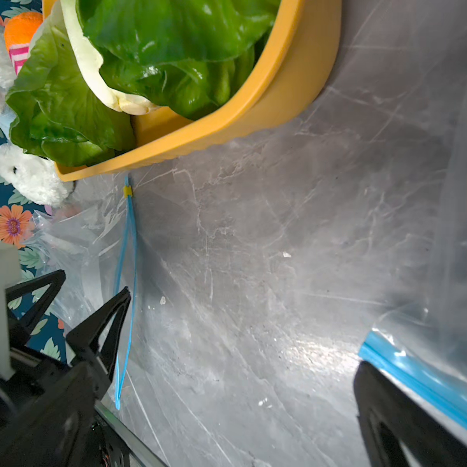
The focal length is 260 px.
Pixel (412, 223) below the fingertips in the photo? No.
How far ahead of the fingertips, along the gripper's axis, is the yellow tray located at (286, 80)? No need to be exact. Something like 7 centimeters.
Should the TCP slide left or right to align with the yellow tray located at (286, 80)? For the yellow tray located at (286, 80), it's right.
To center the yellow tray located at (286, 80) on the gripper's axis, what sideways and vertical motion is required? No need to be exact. You'd move 3 centimeters right and 9 centimeters up.
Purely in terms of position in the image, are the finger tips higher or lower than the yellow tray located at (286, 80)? In the image, the finger tips appear lower than the yellow tray located at (286, 80).
